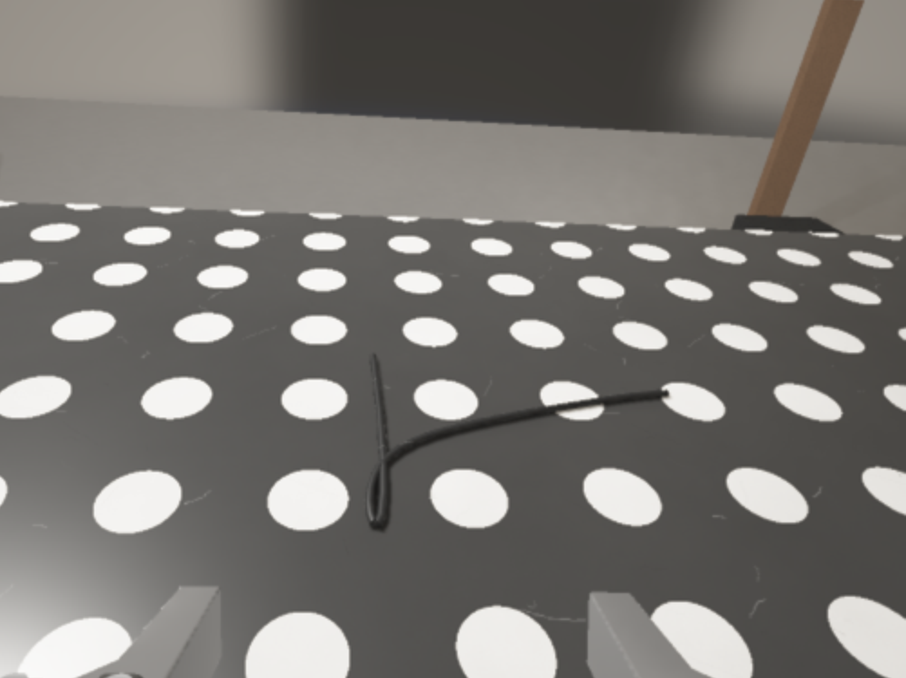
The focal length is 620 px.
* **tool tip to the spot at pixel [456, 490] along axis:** 0.10 m.
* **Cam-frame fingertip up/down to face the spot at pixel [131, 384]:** Up.
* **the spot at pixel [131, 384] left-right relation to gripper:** Left.
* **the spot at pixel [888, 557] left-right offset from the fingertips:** 0.16 m right.
